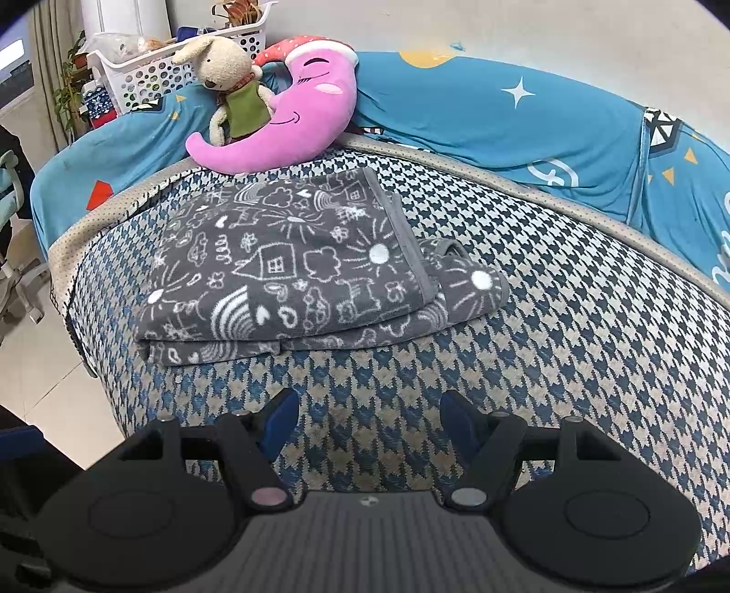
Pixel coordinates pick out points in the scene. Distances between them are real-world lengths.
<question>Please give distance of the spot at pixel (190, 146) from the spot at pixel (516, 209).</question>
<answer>roughly 54.1 cm</answer>
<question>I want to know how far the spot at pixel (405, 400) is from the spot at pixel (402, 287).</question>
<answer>I get 7.8 cm.</answer>
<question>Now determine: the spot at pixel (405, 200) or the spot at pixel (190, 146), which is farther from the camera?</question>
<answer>the spot at pixel (190, 146)</answer>
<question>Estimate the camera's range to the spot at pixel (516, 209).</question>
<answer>37.7 cm.</answer>
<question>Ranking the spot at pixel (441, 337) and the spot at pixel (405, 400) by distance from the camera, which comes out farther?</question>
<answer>I think the spot at pixel (441, 337).</answer>
